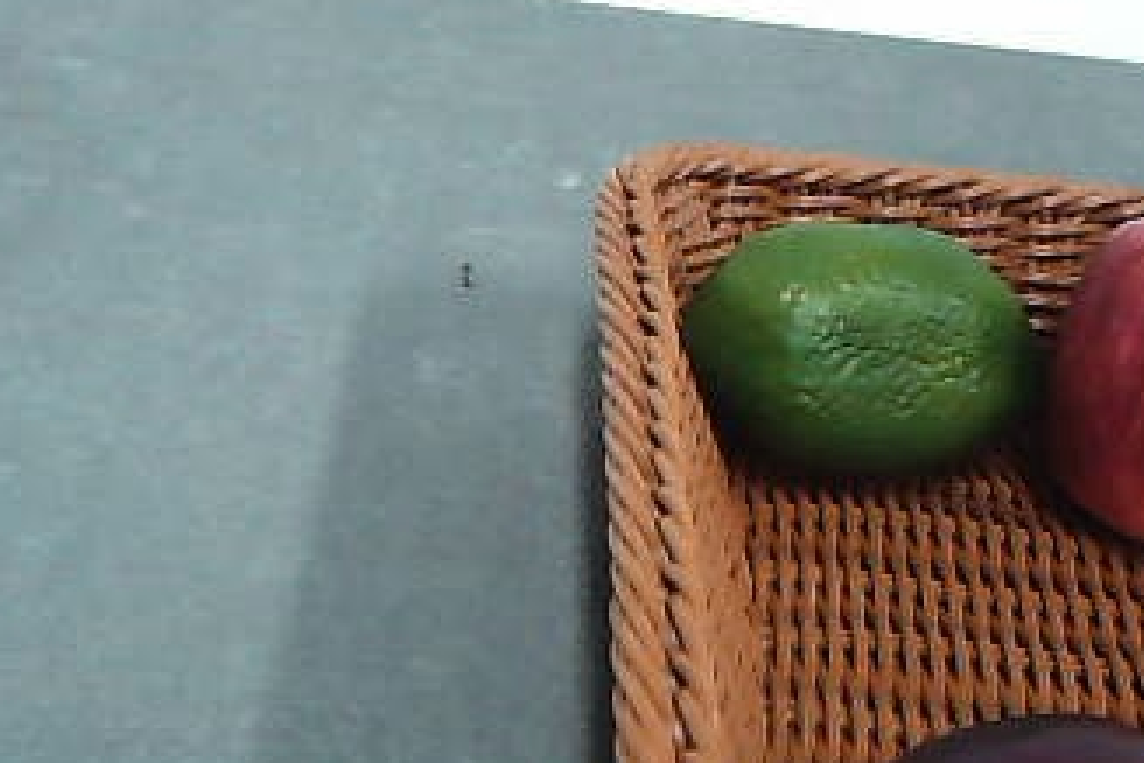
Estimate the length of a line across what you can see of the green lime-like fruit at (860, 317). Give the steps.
True span ≈ 5.6 cm
Edge pixels: (855, 223), (869, 475)
Span in pixels = √((869 − 855)² + (475 − 223)²) = 252 px
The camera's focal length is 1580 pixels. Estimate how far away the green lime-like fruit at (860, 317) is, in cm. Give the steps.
Depth = focal length × true span ÷ span in pixels = 1580 × 5.6 ÷ 252 = 35.1 cm
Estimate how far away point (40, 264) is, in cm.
44.9
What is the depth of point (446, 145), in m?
0.558
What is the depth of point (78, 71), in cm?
58.0
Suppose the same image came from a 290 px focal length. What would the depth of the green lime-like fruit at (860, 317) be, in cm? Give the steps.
Depth = focal length × true span ÷ span in pixels = 290 × 5.6 ÷ 252 = 6.4 cm
